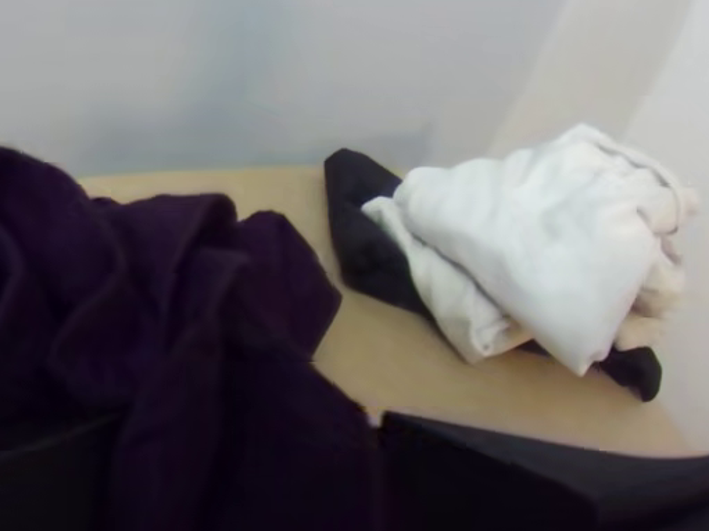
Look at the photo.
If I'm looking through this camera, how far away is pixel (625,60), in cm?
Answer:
It's about 101.5 centimetres away.
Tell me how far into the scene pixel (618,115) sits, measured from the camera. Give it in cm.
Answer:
I'd say 125.3 centimetres.
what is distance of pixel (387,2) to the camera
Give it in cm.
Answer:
I'd say 42.8 centimetres.
